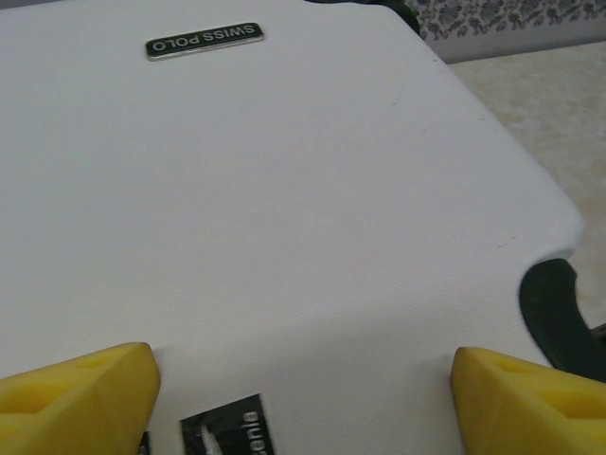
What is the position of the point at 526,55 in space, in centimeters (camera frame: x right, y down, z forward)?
(33.5, -25.5, 53.6)

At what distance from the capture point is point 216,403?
0.09m

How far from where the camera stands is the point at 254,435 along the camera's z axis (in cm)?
9.1

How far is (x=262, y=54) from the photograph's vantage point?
0.17 meters

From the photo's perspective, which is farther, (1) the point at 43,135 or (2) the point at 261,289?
(1) the point at 43,135

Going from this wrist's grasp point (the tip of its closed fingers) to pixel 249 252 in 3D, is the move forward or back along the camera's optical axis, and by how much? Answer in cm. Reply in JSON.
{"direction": "forward", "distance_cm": 2.3}

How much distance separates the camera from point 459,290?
0.11 meters

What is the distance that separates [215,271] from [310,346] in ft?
0.12

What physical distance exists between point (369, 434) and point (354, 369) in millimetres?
16

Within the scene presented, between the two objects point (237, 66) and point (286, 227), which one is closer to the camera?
point (286, 227)

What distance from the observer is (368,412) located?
94 mm

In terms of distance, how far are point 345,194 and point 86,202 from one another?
0.09 metres

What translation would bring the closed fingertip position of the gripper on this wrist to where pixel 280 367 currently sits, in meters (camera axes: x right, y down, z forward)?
(-0.005, 0.002, 0.005)

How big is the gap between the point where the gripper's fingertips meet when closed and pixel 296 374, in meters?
0.006

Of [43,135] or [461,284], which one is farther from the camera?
[43,135]

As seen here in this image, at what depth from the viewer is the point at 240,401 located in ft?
0.31

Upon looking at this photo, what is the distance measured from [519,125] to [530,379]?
0.47 meters

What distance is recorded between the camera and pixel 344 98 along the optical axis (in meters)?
0.16

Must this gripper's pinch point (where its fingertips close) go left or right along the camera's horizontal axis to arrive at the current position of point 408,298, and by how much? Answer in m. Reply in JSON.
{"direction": "right", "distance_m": 0.032}

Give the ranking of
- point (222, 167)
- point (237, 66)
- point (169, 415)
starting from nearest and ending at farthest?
point (169, 415) → point (222, 167) → point (237, 66)

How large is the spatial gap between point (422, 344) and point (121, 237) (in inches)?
3.82

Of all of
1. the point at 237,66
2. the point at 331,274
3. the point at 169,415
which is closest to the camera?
the point at 169,415

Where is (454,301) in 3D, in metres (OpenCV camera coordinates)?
(0.046, 0.021, 0.108)

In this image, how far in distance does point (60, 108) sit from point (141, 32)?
0.193ft

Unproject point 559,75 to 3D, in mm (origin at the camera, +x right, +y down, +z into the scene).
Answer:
(366, -217, 514)

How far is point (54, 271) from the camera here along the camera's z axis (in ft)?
0.37

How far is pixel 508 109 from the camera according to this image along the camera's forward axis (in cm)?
47.3
